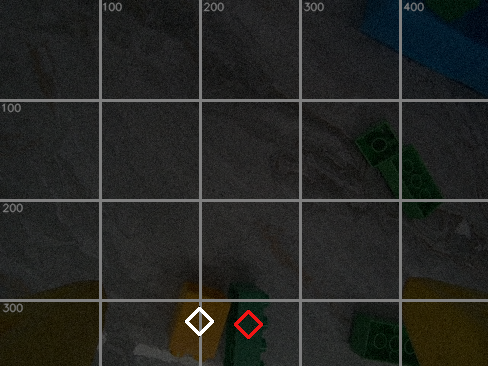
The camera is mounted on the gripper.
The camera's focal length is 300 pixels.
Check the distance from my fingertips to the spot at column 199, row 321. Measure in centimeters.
12.5
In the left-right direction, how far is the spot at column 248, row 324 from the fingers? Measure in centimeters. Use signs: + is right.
-0.2
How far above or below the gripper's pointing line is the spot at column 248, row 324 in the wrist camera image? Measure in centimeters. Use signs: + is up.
-10.7
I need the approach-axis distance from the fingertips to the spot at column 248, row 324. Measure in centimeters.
7.7
